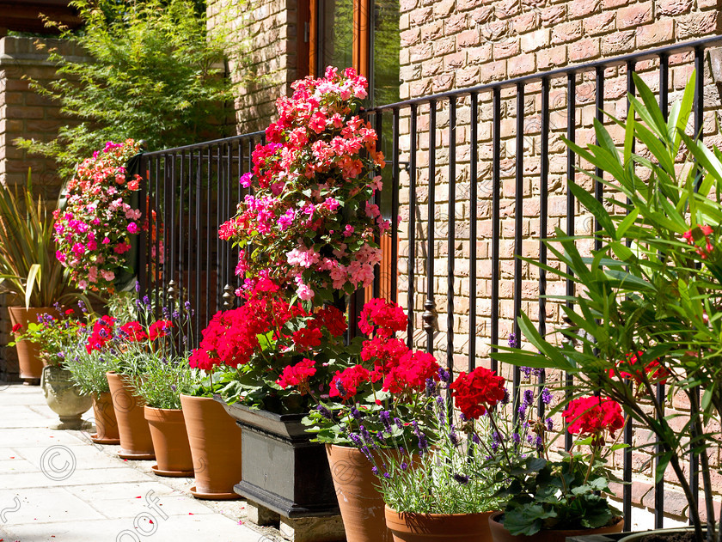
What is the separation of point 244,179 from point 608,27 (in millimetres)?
1737

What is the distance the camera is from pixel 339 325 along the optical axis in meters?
3.42

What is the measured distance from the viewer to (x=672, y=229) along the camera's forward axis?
5.53 feet

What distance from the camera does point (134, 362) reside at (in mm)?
4793

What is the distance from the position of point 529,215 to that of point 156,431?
6.78 ft

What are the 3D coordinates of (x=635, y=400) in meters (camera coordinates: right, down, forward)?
(0.58, 0.28, 1.98)

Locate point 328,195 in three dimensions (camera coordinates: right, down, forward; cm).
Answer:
(-12, -28, 349)

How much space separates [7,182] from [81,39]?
1.44 meters

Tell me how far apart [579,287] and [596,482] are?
6.22ft

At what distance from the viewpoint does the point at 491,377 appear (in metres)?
2.41

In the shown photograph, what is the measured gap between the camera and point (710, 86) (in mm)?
3557

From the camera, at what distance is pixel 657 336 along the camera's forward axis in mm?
1841

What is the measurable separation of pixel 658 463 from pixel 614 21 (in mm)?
2783

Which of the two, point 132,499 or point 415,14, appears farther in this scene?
point 415,14

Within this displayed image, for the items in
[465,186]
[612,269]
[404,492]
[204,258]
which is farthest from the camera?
[204,258]

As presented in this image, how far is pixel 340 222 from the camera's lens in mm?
3535

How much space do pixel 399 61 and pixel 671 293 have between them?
14.1 feet

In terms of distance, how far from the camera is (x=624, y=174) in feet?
5.74

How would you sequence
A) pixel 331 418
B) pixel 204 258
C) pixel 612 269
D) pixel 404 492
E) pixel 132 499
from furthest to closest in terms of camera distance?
pixel 204 258 > pixel 132 499 > pixel 331 418 > pixel 404 492 > pixel 612 269

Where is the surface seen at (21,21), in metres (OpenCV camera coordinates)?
(-4.23, -3.12, 11.61)

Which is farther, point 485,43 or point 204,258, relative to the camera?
point 204,258

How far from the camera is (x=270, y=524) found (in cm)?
363

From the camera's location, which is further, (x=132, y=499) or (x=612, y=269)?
(x=132, y=499)
